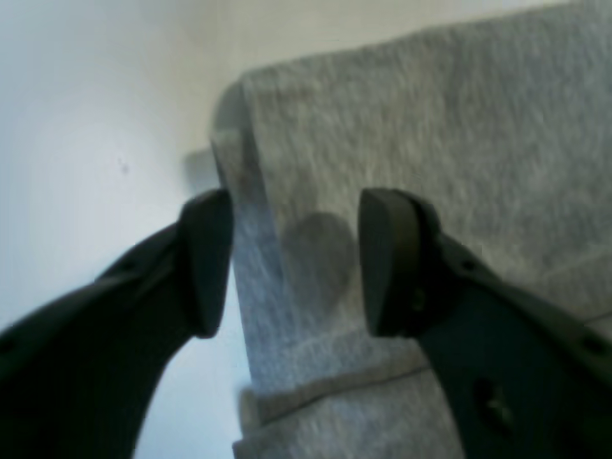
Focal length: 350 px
**Question:** Give me the depth of the spot at pixel (191, 119). (in cm) No need to be exact. Just the number.
**Answer:** 14

**Question:** The spot at pixel (432, 104) — depth, in cm? No need to be exact. Just the number.
**Answer:** 14

**Question:** The spot at pixel (205, 421) is how far from the camera, in cm? No need to be exact. Just the number.
**Answer:** 14

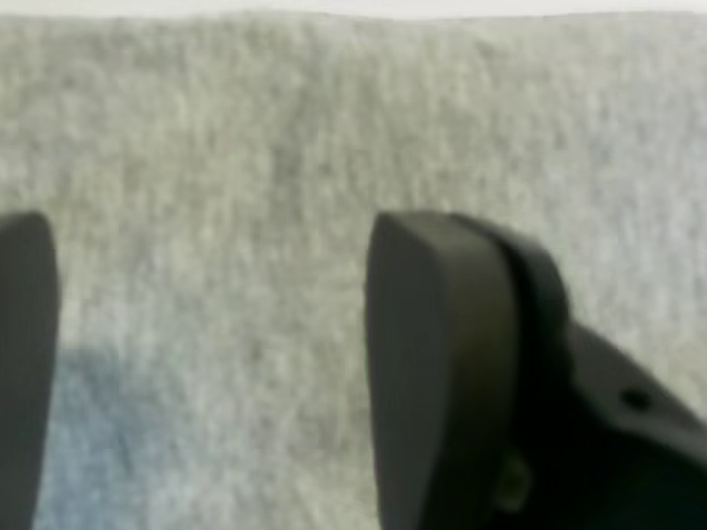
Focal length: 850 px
**Question:** Give me the depth of the spot at pixel (117, 392). (in cm) No need to be exact. Just the number.
**Answer:** 13

**Question:** The spot at pixel (177, 212) — depth, in cm? No need to be exact. Just the number.
**Answer:** 14

**Question:** The spot at pixel (682, 19) is how far from the camera, in cm? No need to be exact. Just the number.
**Answer:** 18

